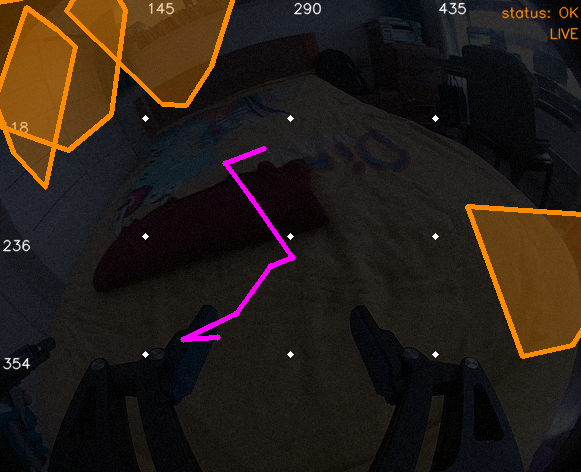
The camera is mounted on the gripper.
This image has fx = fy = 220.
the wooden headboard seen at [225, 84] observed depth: 133.9 centimetres
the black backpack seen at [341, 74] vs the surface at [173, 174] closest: The surface at [173, 174]
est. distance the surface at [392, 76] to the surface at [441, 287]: 178.0 centimetres
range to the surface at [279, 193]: 35.5 centimetres
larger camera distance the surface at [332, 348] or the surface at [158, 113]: The surface at [158, 113]
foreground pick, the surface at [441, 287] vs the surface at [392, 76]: The surface at [441, 287]
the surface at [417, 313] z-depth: 21.0 centimetres
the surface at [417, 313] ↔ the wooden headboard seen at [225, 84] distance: 185.2 centimetres
